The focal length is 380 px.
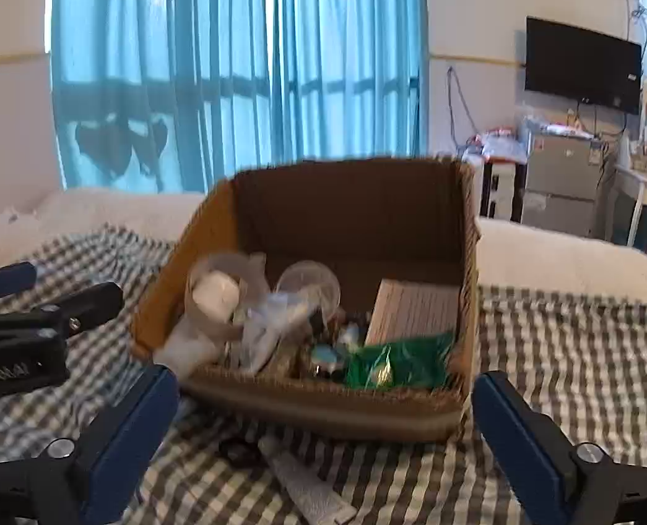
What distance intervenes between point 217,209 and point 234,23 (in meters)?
1.73

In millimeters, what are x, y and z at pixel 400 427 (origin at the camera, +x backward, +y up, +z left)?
(-244, -115, -53)

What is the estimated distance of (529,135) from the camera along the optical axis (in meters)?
1.49

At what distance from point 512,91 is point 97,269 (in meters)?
2.03

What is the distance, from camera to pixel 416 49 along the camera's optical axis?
1.83m

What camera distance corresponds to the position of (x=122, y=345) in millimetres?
401

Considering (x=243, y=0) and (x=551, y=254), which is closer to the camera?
(x=551, y=254)

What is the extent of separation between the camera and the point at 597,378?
289mm

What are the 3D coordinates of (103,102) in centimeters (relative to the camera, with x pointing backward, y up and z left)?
(-102.2, 52.6, 72.4)

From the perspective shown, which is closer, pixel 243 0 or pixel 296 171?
pixel 296 171

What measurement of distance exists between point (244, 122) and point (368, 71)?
2.545 ft

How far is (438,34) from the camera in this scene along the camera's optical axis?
1.72 meters

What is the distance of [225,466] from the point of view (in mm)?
267

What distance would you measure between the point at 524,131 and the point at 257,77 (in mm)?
1449

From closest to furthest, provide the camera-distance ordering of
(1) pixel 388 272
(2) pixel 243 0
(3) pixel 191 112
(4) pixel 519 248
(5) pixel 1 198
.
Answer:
(1) pixel 388 272
(4) pixel 519 248
(5) pixel 1 198
(3) pixel 191 112
(2) pixel 243 0

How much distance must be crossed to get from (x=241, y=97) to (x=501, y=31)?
1439mm

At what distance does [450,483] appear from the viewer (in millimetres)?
232

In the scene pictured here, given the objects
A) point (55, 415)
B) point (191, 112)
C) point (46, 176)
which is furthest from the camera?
point (191, 112)

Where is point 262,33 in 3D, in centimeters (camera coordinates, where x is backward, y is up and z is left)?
(-186.3, 129.5, 34.6)

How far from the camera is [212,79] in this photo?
1.53 meters

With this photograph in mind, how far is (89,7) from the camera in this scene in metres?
0.83

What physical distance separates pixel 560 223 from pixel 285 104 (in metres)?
1.68

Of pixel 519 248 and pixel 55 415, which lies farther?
pixel 519 248
